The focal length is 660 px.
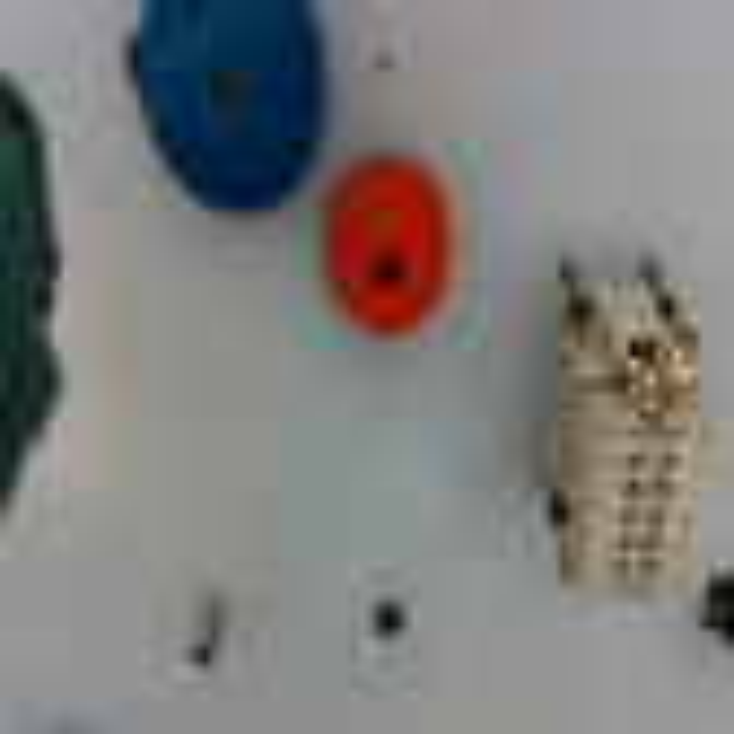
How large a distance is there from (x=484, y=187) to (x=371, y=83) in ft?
0.222

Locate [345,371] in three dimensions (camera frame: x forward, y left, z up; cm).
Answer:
(30.7, 1.2, -0.1)

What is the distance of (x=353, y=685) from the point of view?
14.78 inches

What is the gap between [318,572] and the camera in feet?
1.143

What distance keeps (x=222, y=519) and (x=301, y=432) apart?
7.1 centimetres

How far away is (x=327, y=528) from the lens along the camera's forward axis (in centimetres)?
33.8

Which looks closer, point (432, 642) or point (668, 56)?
point (668, 56)

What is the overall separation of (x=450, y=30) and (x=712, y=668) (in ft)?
1.218

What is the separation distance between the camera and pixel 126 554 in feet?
1.176

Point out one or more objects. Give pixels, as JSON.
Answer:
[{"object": "red gear", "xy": [388, 249]}, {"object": "blue gear", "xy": [231, 100]}]

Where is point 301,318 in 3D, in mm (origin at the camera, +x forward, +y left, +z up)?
(301, 32, 23)

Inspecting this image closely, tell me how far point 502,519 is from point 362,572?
8.1 cm

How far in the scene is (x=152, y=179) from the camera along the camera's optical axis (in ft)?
0.952

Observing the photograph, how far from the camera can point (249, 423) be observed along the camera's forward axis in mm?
320

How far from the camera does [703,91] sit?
0.259 metres

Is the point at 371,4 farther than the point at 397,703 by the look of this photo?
No

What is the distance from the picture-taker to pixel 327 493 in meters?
0.330
